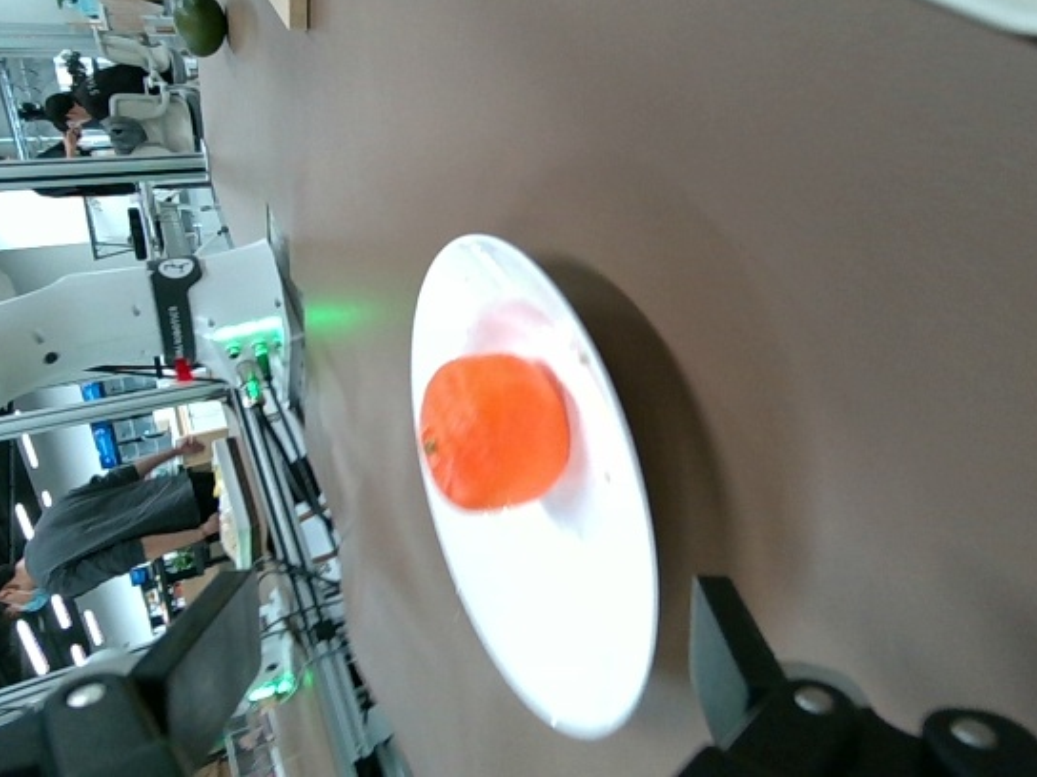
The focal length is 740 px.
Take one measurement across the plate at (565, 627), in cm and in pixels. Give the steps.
Actual size ≈ 20.5 cm
Edge pixels: (471, 234), (597, 738)
Apparent size = sqrt((597 - 471)^2 + (738 - 234)^2) = 520 px
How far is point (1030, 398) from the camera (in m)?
0.152
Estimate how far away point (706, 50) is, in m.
0.216
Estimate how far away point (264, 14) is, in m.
0.733
